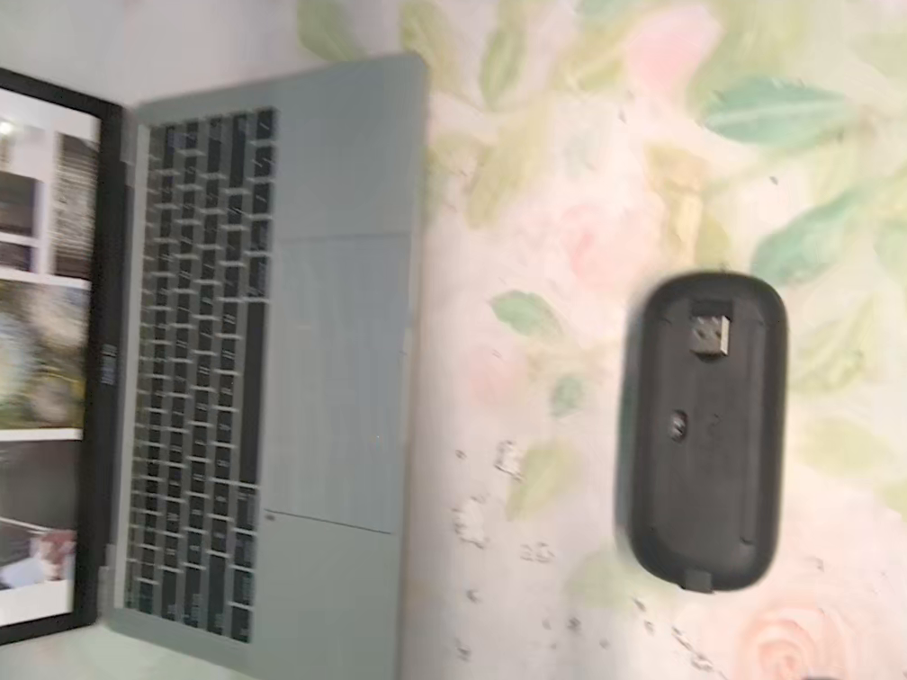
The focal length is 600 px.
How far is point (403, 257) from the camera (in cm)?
29.4
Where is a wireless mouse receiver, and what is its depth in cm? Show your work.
Pixel: (710, 341)
Endpoints: (626, 428), (783, 435)
Size in the image = √((783 − 626)² + (435 − 428)²) = 157 px
Actual size ≈ 5.6 cm
Distance = focal length × actual size ÷ size in the image = 600 × 5.6 ÷ 157 = 21.4 cm
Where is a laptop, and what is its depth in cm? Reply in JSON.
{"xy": [56, 412], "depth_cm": 34.6}
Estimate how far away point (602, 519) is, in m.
0.261
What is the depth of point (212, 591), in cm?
33.5
